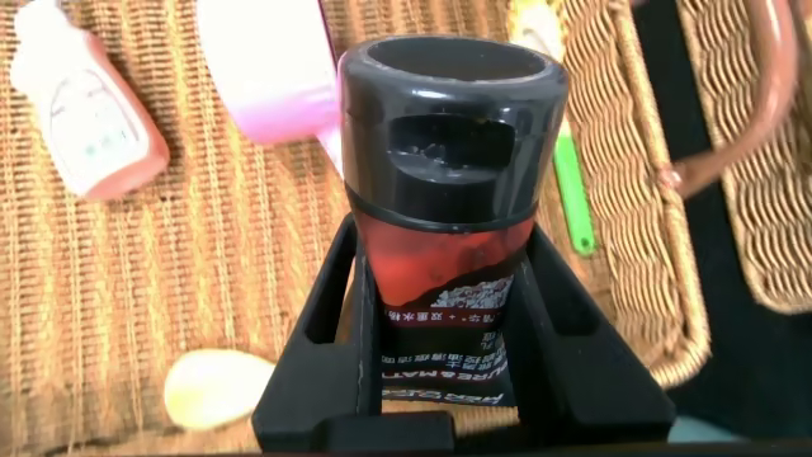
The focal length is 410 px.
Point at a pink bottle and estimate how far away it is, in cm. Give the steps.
Location: (89, 108)
Endpoints: (37, 120), (120, 75)
Span in the image = √((120 − 37)² + (120 − 75)²) = 94 px
True span ≈ 5.0 cm
Distance = focal length × true span / span in the image = 410 × 5.0 / 94 = 21.8 cm
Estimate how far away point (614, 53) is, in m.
0.230
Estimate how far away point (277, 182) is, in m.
0.257
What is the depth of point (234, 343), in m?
0.241
